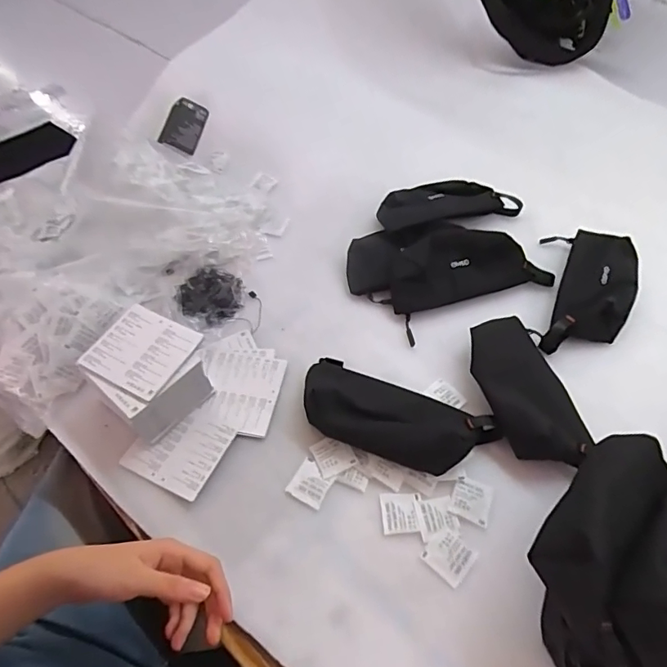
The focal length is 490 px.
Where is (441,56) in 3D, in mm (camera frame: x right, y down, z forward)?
(250, -638, 1119)

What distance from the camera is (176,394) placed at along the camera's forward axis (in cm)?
51.3

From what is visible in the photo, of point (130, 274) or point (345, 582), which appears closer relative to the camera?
point (345, 582)

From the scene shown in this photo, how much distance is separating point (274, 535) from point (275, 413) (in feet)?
0.425

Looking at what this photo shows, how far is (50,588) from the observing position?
1.259 feet

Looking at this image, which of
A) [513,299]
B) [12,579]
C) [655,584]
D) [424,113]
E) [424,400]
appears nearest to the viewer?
[655,584]

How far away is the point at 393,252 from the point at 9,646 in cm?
57.8

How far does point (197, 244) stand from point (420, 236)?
0.988 ft

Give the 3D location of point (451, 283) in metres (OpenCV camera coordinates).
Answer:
(0.158, -0.067, 0.648)

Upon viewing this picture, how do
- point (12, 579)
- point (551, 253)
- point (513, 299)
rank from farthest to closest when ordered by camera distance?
point (551, 253)
point (513, 299)
point (12, 579)

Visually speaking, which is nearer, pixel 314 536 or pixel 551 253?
pixel 314 536

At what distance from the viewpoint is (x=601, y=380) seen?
0.577 m

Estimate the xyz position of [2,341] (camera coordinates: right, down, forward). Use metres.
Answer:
(-0.379, 0.009, 0.555)

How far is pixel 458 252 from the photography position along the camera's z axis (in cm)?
64.4

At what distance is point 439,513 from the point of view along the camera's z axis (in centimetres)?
48.0

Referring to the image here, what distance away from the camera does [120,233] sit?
2.287 feet

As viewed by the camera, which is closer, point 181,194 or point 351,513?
point 351,513

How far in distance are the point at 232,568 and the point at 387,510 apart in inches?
6.19

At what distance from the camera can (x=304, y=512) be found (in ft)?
1.590

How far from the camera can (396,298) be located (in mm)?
635

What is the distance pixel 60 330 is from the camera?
1.867ft

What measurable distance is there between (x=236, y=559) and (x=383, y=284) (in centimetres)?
36.8

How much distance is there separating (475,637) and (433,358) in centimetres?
28.6
